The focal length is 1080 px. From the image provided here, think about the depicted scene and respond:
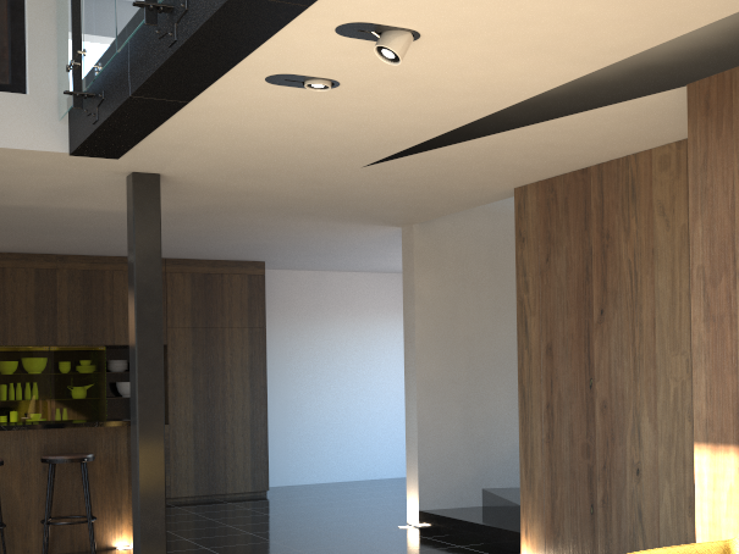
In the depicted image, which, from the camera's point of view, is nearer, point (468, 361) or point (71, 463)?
point (71, 463)

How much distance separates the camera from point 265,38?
4308 millimetres

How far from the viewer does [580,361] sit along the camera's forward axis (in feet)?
23.1

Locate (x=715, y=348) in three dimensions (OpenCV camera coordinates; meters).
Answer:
(1.56, 0.32, 4.79)

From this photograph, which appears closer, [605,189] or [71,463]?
[605,189]

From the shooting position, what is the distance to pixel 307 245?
440 inches

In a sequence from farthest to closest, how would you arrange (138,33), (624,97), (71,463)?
(71,463) → (624,97) → (138,33)

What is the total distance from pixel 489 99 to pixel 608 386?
7.59 ft

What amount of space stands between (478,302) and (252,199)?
255 centimetres

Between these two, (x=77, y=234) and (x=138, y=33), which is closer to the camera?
(x=138, y=33)

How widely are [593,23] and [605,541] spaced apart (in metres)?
3.74

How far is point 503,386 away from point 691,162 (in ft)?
16.4

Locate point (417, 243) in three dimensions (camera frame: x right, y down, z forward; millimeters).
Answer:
(426, -295, 9674)

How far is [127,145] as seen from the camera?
625cm

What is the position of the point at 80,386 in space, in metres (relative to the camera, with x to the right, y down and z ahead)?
(-3.15, 1.20, 12.02)

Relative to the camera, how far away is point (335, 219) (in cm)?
929

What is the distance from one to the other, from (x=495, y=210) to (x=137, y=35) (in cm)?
532

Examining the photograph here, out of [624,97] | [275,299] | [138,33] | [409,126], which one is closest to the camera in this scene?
[138,33]

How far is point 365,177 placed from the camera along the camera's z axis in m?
7.37

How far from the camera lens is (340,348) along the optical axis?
45.6 ft

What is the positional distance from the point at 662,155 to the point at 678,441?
1.69 metres

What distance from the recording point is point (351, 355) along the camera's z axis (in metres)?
14.0

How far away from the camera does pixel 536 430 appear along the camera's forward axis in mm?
7467
